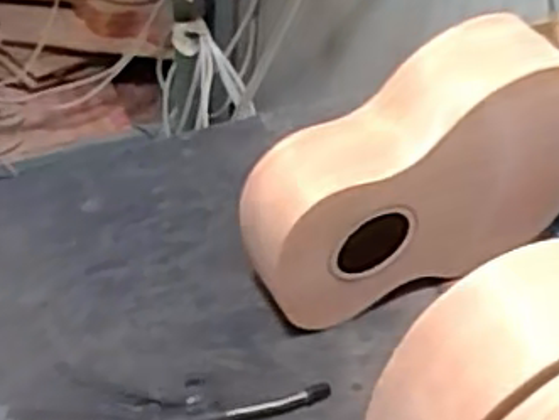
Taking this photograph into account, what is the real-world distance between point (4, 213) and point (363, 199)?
0.373 metres

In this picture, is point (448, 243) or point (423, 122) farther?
point (448, 243)

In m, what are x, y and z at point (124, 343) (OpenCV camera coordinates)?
(-0.133, 0.114, 0.800)

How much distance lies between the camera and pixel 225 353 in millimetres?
790

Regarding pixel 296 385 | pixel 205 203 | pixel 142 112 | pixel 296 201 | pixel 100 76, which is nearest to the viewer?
pixel 296 201

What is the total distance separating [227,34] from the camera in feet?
5.815

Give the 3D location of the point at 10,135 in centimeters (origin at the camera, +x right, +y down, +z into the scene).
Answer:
(-54.4, -15.1, 187.5)

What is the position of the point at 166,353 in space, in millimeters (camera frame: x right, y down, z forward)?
(-96, 121, 793)

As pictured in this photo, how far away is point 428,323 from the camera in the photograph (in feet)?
1.921

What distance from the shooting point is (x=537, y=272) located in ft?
1.877

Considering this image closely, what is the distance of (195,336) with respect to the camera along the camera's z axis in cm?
80.3

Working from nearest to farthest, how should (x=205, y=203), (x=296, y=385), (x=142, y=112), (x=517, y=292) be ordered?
(x=517, y=292) < (x=296, y=385) < (x=205, y=203) < (x=142, y=112)

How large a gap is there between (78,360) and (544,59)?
442mm

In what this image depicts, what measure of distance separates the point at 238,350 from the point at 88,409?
13.4 cm

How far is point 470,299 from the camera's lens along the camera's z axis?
577mm

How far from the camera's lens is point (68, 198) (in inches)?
36.21

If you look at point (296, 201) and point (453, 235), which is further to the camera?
point (453, 235)

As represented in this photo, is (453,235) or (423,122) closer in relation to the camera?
(423,122)

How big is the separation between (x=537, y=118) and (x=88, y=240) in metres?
0.413

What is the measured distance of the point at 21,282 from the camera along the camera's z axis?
83.2 cm

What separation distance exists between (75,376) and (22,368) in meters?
0.045

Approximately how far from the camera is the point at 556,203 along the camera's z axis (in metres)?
0.860

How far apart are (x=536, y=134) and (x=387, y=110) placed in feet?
0.427
